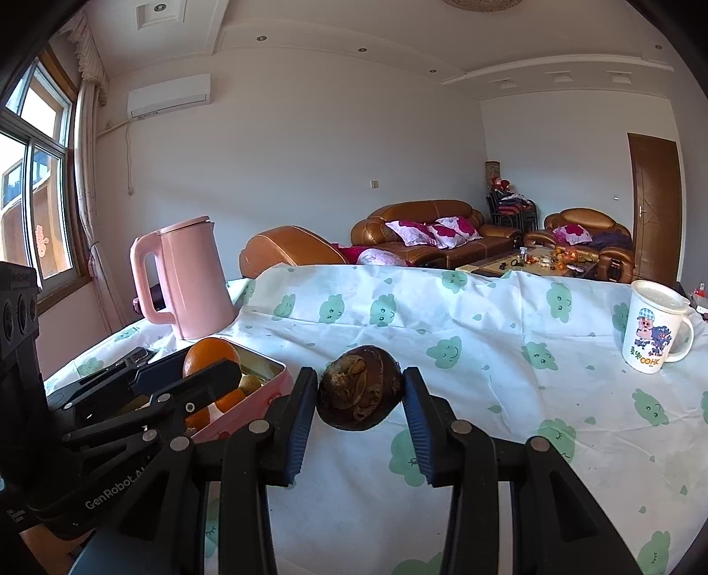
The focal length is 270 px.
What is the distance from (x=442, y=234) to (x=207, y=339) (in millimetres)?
2808

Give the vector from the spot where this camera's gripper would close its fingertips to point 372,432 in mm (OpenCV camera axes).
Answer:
(12, 76, 92)

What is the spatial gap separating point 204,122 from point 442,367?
8.886 ft

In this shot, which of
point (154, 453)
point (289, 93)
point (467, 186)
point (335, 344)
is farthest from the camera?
point (467, 186)

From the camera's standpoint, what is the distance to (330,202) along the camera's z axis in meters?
2.66

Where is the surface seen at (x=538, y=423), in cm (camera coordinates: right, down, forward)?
(15.5, 10.2, 17.8)

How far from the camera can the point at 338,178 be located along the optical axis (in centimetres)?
263.6

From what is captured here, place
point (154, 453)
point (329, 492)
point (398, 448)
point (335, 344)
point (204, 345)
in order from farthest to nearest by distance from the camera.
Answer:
point (335, 344), point (398, 448), point (329, 492), point (204, 345), point (154, 453)

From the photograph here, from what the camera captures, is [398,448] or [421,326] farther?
[421,326]

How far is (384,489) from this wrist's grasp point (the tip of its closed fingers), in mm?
106

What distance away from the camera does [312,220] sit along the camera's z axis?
260.8 centimetres

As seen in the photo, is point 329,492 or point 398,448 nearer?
point 329,492

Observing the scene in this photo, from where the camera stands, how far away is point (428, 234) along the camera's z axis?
252.7 centimetres

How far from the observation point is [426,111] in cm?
298.7

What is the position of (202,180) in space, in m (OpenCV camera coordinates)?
(-1.366, -1.102, 1.936)

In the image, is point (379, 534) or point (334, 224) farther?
point (334, 224)

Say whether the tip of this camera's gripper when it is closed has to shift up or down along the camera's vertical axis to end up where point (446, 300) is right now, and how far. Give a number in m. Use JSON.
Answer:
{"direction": "up", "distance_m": 0.043}

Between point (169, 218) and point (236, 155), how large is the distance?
834 millimetres

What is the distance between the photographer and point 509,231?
10.135ft

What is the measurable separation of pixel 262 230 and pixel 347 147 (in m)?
1.29

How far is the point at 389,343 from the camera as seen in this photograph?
361mm

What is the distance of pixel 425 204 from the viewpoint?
10.031 feet

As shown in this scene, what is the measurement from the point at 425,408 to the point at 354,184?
2.98 metres

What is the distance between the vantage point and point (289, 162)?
7.603 feet

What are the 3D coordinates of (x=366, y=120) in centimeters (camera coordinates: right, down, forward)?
(10.0, -211.6, 260.9)

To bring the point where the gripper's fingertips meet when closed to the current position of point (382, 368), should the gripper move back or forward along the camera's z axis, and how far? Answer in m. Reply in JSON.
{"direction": "back", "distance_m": 0.018}

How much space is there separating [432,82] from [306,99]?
2133 mm
